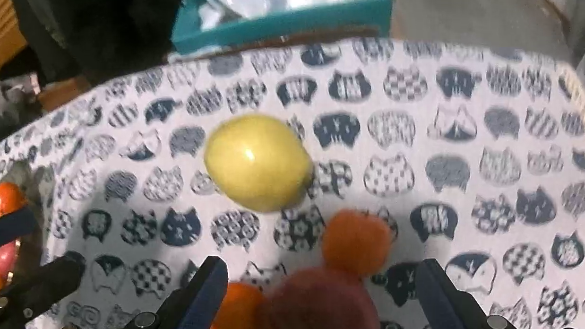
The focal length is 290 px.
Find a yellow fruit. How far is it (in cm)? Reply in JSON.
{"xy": [255, 159], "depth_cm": 18.8}
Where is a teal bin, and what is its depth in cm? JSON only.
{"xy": [368, 12], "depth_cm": 37.6}
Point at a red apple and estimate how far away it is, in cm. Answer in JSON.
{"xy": [318, 321], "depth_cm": 13.7}
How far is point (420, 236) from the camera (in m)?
0.210
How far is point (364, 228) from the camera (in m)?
0.178
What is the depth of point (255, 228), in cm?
22.6
